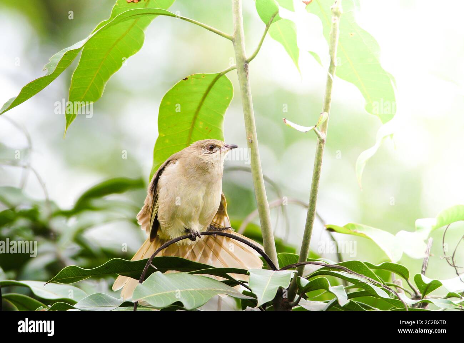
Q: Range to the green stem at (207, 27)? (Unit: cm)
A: about 54.8 centimetres
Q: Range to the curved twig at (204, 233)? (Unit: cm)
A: about 52.1 centimetres
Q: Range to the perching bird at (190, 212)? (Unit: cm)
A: about 63.5 centimetres
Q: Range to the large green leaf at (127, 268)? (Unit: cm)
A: about 51.8 centimetres
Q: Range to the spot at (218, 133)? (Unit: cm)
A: about 62.5 centimetres
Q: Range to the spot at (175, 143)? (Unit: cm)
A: about 62.0 centimetres
